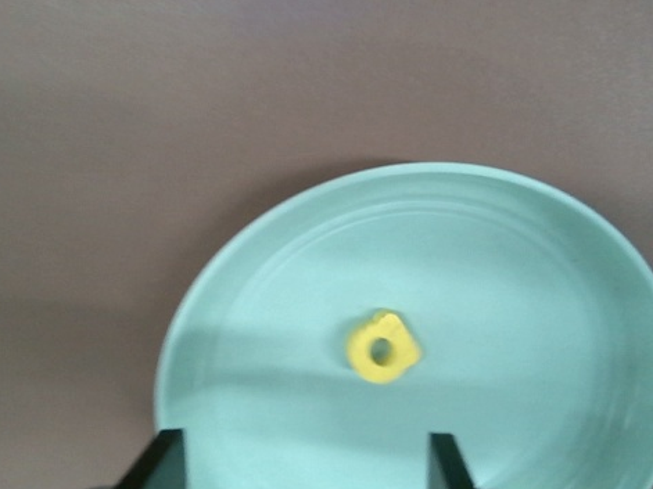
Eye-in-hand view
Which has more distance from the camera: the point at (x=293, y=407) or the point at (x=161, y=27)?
point at (x=293, y=407)
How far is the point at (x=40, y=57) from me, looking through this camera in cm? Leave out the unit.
19.2
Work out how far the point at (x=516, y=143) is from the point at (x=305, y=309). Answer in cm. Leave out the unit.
10.2
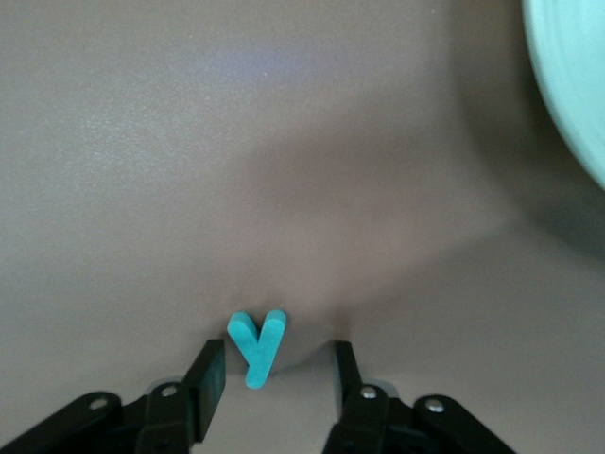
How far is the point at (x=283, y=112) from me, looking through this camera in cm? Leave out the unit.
13.5
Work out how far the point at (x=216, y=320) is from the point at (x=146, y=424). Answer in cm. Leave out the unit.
5.9
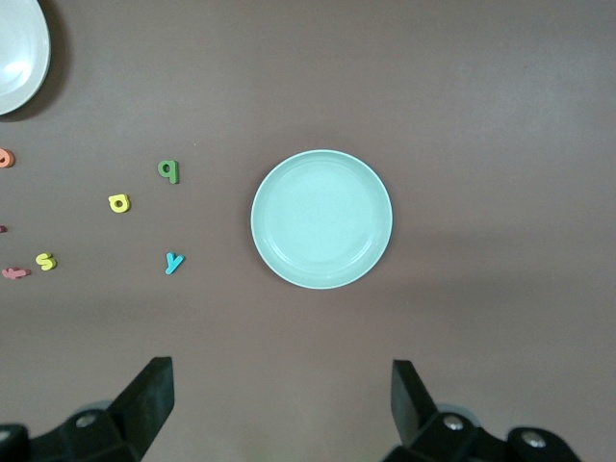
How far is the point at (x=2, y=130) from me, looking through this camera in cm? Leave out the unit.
51.1
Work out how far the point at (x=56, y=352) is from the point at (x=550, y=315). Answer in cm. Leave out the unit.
78.6
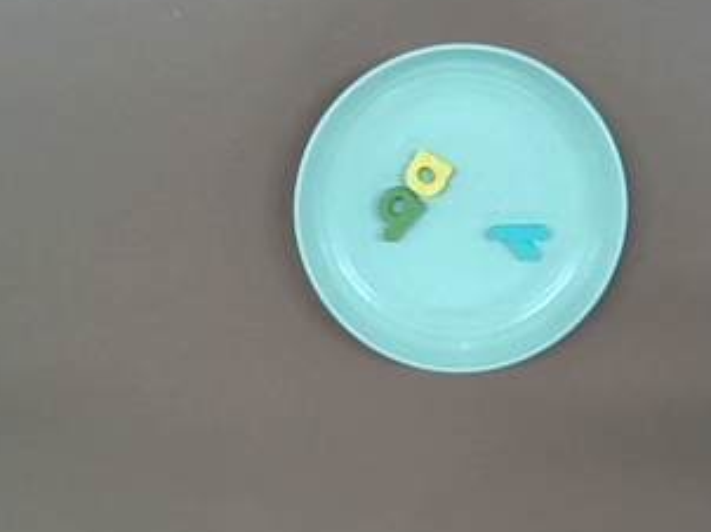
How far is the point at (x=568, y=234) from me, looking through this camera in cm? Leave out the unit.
55.9
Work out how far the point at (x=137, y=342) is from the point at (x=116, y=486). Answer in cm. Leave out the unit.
10.6
